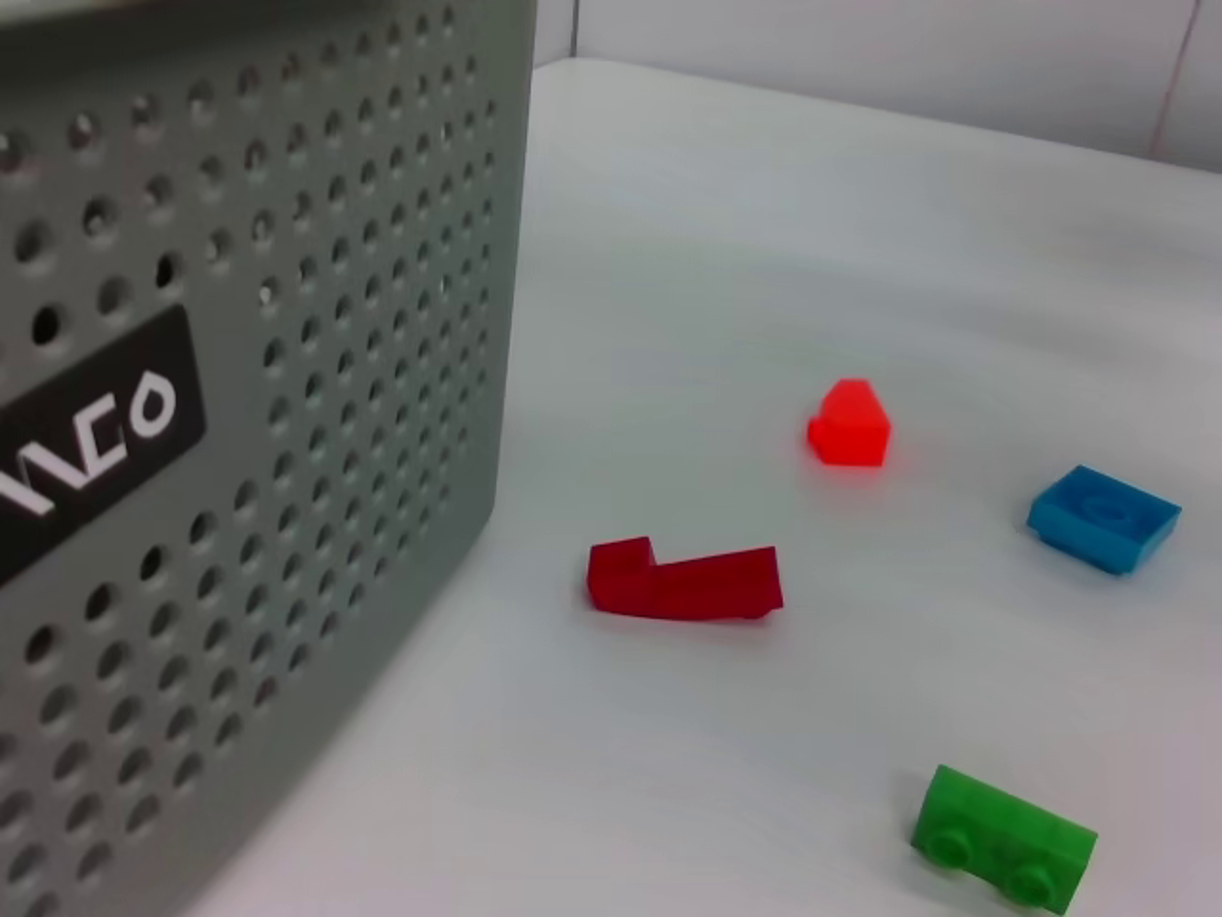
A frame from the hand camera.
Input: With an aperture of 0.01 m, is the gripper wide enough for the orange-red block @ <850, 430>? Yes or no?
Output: no
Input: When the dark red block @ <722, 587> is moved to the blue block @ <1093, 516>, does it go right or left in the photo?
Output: right
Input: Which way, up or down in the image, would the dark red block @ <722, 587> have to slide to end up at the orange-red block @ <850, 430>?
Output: up
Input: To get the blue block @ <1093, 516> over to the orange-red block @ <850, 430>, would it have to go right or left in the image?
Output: left
